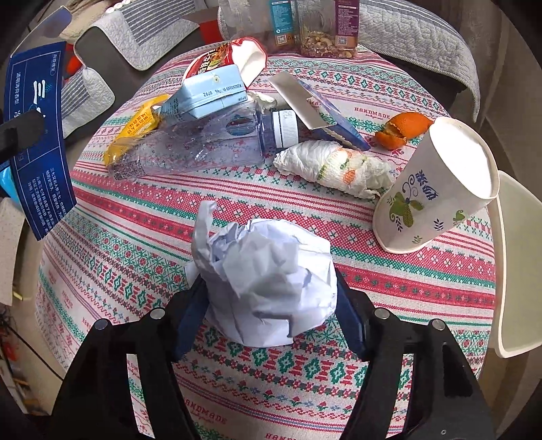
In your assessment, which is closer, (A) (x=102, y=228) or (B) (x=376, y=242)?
(B) (x=376, y=242)

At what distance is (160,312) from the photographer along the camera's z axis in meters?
0.073

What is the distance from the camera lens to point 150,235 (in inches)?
6.55

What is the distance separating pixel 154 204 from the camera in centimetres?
17.8

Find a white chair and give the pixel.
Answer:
(515, 271)

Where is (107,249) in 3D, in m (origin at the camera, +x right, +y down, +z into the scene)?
(-0.170, 0.030, 0.167)

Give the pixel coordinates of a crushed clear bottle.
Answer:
(203,142)

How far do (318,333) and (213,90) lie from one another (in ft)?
0.592

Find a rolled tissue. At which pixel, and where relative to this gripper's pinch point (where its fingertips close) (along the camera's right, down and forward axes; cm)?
[335, 166], offset (4.3, -7.4, 0.5)

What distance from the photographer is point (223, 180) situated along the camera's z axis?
0.576ft

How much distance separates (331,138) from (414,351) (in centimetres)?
14.3

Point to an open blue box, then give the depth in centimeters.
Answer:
(315,108), 13.4 centimeters

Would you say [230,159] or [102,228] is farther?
[102,228]

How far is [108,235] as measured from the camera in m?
0.174

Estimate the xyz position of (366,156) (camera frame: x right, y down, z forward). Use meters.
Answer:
(0.068, -0.047, 0.135)

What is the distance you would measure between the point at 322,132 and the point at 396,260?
106mm

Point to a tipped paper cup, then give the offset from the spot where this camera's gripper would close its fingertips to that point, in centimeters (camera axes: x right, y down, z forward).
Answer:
(437,190), offset (7.7, -5.1, -5.5)

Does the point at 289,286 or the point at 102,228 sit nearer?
the point at 289,286

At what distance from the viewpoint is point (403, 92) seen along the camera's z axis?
197mm

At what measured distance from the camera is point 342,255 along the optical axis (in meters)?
0.138

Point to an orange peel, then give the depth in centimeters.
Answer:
(403, 129), 15.4 centimeters

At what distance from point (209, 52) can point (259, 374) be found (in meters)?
0.357

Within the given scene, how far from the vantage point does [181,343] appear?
6.5cm
